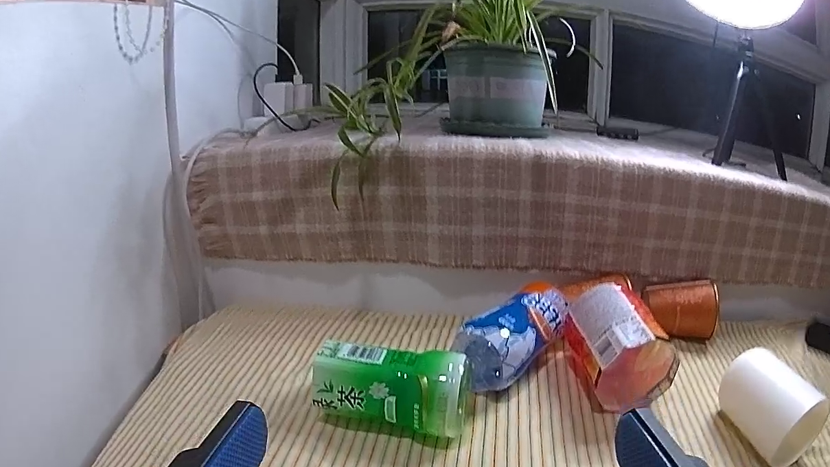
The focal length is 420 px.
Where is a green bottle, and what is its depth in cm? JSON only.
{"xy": [421, 392], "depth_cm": 29.1}
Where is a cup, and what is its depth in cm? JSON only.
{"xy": [765, 398], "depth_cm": 25.9}
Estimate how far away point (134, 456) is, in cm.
26.7
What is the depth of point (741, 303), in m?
0.461
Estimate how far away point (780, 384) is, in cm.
25.4
